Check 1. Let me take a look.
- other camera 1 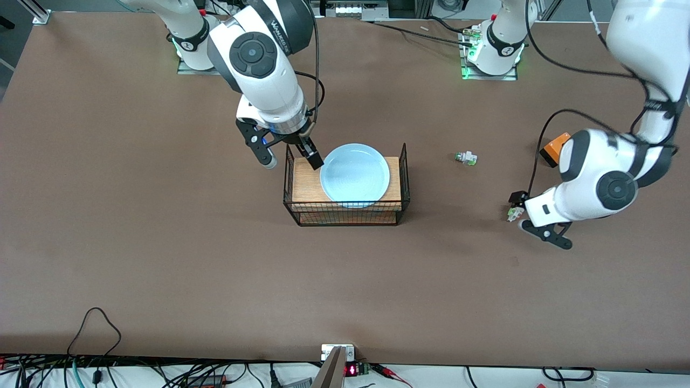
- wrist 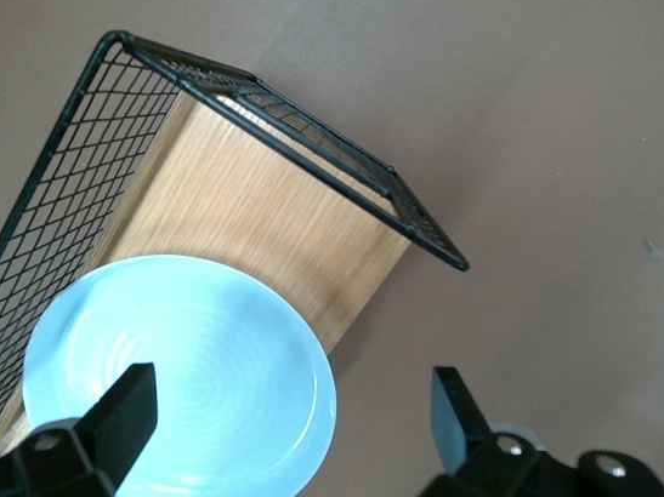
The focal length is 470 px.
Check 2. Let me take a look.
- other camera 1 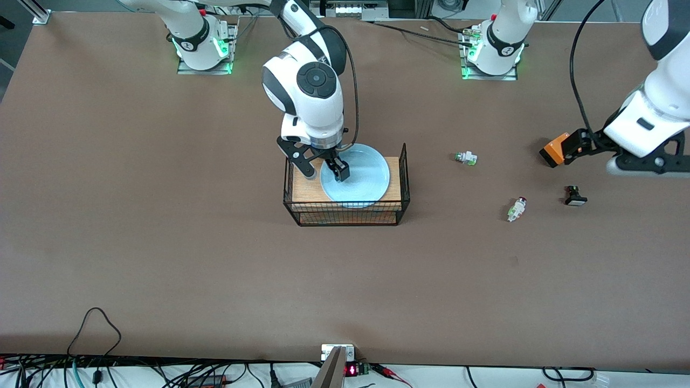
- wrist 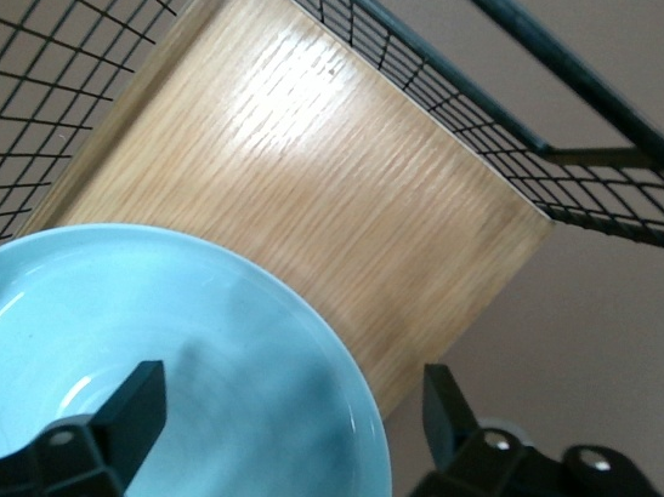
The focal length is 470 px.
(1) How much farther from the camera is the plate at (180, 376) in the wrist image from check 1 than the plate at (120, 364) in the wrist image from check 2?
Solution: 4.5 in
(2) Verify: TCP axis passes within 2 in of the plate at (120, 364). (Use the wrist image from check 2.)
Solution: No
